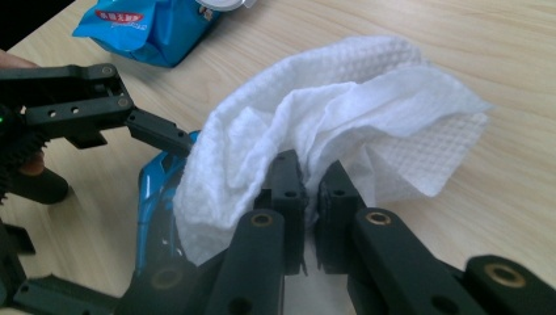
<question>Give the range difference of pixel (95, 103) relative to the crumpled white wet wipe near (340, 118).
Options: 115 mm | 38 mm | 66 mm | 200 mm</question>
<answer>66 mm</answer>
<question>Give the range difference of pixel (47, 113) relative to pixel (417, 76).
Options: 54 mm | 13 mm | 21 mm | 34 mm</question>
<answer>54 mm</answer>
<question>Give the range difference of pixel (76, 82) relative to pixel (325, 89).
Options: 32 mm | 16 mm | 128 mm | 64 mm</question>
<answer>64 mm</answer>
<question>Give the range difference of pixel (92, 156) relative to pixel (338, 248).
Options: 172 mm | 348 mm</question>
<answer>172 mm</answer>
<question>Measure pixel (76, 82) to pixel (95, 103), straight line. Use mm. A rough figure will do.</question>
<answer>17 mm</answer>
